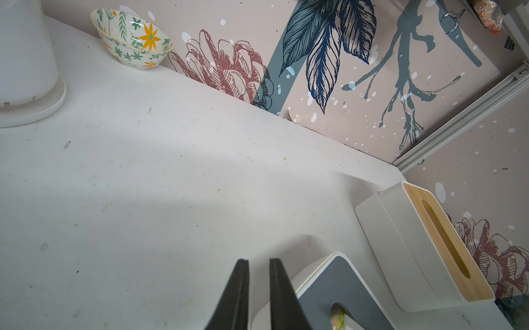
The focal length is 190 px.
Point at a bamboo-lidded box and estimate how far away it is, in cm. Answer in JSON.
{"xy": [432, 274], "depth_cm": 26.8}
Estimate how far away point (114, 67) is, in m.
0.328
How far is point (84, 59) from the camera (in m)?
0.306
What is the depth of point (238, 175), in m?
0.307
